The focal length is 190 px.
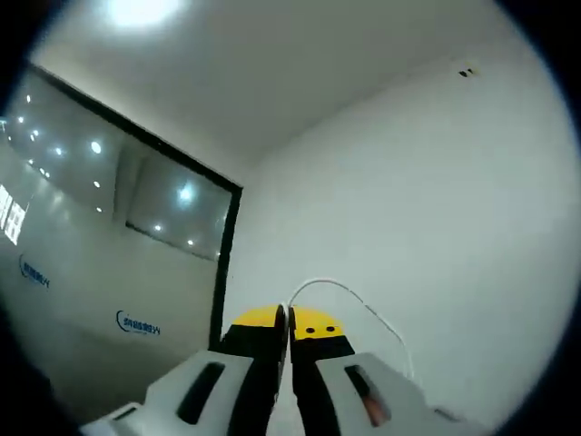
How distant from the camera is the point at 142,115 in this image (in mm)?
797

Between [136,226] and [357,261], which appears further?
[136,226]

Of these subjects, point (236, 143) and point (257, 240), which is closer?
point (257, 240)

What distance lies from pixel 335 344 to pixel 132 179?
1.160m

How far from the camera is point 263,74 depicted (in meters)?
0.763

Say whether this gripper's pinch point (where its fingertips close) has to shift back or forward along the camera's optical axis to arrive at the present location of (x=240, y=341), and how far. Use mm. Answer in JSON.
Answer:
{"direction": "back", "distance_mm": 64}

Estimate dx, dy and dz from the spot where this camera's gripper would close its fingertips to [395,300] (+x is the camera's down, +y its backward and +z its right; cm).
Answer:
(18.5, -32.5, 29.5)

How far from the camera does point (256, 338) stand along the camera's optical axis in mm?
67

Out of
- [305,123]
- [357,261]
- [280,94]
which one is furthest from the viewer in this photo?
[305,123]

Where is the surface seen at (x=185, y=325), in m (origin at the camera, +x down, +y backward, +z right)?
(0.570, -0.778, -0.540)

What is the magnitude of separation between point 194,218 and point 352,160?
3.009 ft

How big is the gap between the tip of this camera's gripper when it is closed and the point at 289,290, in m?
0.643

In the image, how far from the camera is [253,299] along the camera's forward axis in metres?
0.831

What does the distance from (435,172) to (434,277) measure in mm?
348

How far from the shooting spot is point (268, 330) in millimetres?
75

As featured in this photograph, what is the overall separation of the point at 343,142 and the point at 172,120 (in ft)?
3.314

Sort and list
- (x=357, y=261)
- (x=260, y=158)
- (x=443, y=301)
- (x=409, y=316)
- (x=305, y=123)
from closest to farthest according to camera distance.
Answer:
1. (x=443, y=301)
2. (x=409, y=316)
3. (x=357, y=261)
4. (x=305, y=123)
5. (x=260, y=158)

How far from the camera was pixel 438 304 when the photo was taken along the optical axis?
14.10 inches

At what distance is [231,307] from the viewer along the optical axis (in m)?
0.911

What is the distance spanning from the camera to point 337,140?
2.948 ft

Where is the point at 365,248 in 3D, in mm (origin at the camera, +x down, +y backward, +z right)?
(104, -591, 252)

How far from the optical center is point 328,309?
0.583 m

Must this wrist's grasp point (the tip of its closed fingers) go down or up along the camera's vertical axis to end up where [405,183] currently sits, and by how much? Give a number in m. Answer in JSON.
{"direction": "up", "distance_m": 0.169}

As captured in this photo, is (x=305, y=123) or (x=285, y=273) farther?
(x=305, y=123)

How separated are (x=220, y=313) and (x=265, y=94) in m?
1.234

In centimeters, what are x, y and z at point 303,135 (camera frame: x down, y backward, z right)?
(-50.2, -111.4, 9.2)

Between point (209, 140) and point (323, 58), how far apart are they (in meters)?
0.852
